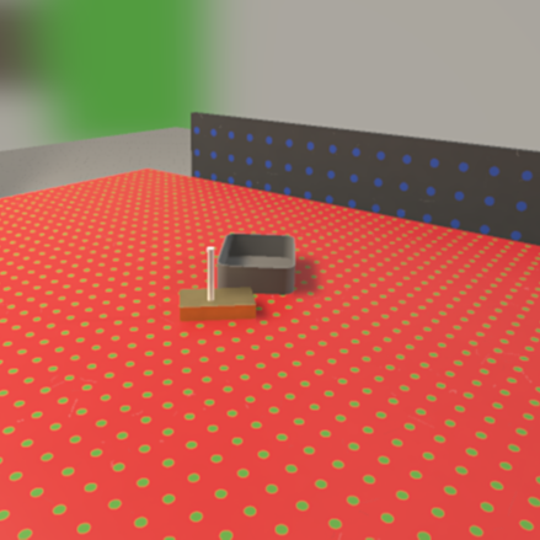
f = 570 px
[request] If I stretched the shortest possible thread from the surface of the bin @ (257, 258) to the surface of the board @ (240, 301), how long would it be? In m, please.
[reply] 0.019 meters.
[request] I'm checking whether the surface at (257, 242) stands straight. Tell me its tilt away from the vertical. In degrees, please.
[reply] 0°.
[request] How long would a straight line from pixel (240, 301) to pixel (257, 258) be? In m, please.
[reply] 0.169 meters.
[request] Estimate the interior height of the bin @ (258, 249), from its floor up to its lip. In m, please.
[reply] 0.031 meters.
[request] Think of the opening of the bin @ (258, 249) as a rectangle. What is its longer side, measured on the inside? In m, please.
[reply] 0.117 meters.
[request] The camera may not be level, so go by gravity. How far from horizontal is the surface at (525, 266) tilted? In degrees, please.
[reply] 0°.
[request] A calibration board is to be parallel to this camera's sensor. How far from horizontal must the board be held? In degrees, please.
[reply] 68°.
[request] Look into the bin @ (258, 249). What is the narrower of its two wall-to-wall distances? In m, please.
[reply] 0.088 meters.
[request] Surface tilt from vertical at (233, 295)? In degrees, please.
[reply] 90°.
